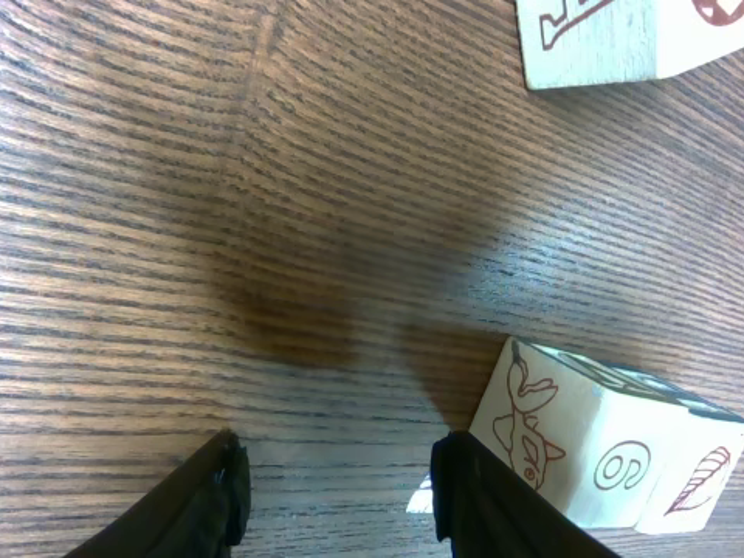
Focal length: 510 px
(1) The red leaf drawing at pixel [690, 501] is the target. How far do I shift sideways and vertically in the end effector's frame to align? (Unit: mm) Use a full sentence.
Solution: The alignment correction needed for the red leaf drawing at pixel [690, 501] in the gripper's own frame is 83 millimeters to the right and 27 millimeters down.
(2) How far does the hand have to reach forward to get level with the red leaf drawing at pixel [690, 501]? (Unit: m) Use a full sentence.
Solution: The approach depth from the fingertips to the red leaf drawing at pixel [690, 501] is about 0.012 meters.
